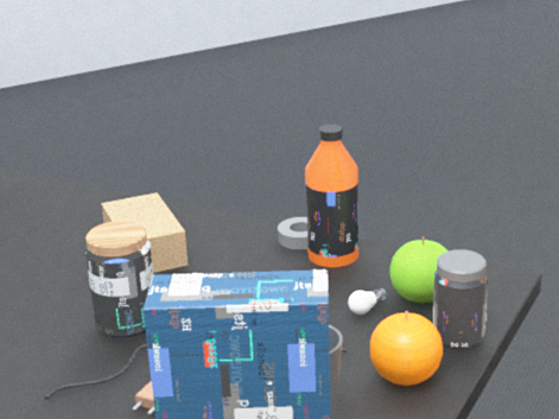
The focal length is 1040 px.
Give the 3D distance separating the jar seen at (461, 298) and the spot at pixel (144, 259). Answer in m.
0.37
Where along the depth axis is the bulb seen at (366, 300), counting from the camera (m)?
1.28
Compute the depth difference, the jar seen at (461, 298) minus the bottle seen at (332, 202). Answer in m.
-0.19
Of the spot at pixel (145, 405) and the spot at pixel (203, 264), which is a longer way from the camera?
spot at pixel (203, 264)
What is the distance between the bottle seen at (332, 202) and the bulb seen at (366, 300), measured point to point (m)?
0.15
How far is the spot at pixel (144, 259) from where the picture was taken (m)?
1.24
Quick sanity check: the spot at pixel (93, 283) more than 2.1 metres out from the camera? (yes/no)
no
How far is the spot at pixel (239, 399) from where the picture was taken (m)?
0.97
